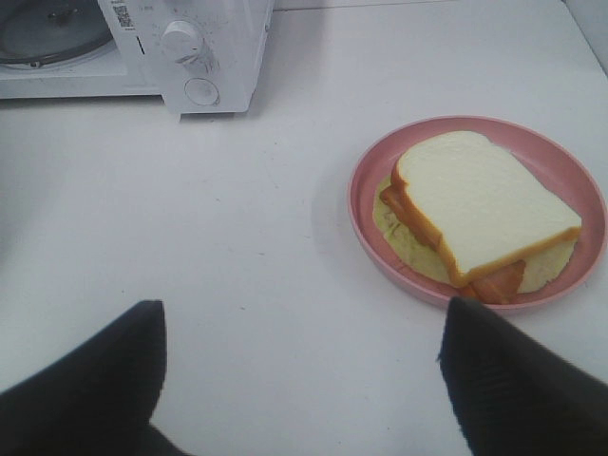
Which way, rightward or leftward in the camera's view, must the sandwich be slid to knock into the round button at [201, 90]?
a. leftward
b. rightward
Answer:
a.
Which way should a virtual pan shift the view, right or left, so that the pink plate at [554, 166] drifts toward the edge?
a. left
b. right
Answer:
a.
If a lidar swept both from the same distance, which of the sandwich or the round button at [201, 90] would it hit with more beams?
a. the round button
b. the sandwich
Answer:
b.
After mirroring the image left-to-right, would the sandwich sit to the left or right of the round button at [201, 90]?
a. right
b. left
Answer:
b.
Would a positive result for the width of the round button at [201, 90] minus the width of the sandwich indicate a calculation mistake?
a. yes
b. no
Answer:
a.
